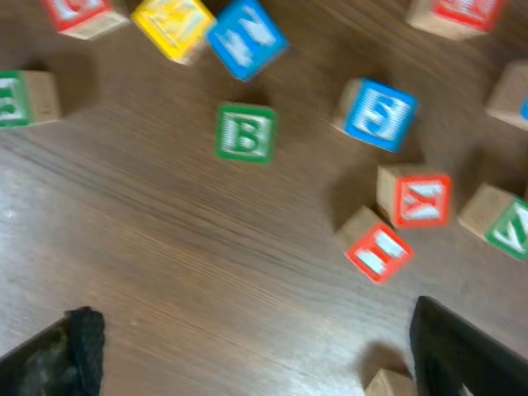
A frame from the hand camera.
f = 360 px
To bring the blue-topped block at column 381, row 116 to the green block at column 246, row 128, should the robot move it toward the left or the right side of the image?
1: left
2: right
1
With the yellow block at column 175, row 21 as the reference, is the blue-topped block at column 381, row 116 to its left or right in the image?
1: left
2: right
2
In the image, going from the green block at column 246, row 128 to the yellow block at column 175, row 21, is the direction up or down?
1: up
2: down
1
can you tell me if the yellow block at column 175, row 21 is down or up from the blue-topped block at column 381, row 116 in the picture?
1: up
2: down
1
